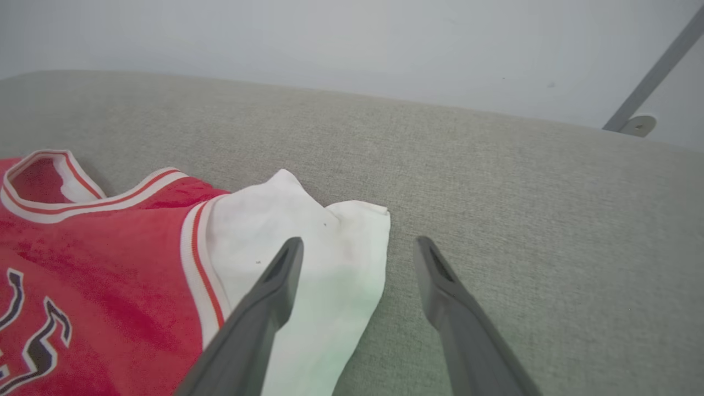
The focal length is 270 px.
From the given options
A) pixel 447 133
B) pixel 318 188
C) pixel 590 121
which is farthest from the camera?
pixel 590 121

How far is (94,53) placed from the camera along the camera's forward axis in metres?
0.505

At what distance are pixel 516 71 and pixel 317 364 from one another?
437 millimetres

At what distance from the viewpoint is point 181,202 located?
196 mm

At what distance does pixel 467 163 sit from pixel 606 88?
0.318 meters

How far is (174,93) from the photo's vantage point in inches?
12.74

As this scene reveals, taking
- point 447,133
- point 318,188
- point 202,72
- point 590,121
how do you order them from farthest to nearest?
1. point 202,72
2. point 590,121
3. point 447,133
4. point 318,188

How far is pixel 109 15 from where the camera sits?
0.435 metres

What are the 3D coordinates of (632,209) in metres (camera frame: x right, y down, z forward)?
(0.225, 0.009, 0.210)

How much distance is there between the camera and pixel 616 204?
0.698 ft

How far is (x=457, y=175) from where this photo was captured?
0.751 ft

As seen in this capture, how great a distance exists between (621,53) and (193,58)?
2.103 feet

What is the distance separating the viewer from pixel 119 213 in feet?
0.566

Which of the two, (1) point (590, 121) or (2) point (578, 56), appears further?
(1) point (590, 121)

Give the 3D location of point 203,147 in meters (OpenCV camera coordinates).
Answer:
(-0.140, -0.048, 0.258)

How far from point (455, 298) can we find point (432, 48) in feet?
1.292

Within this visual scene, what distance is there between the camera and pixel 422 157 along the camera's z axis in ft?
0.794

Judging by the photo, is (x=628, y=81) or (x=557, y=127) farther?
(x=628, y=81)

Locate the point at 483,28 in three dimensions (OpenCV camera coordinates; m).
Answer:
(0.172, -0.221, 0.348)

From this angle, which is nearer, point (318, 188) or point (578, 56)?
point (318, 188)

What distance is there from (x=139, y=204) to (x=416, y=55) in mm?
381

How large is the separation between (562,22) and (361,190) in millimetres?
344

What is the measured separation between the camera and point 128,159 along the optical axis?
0.830ft
